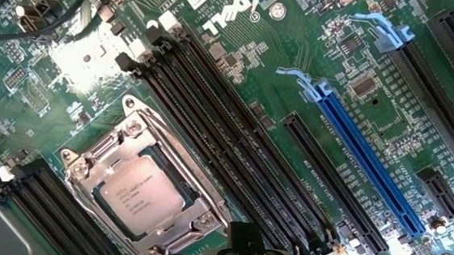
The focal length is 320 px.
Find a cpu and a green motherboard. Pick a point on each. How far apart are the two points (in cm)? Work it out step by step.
Cpu: pixel (140, 193), depth ≈ 19.0 cm
Green motherboard: pixel (228, 69), depth ≈ 17.0 cm
Offset in the image plane ≈ 8.7 cm
Depth offset = 19.0 - 17.0 = 2.0 cm
Distance = √(offset in the image plane² + depth offset²) = √(8.7² + 2.0²) = 8.9 cm
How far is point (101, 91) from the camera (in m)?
0.19
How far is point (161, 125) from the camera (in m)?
0.18
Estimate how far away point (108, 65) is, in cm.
18.1
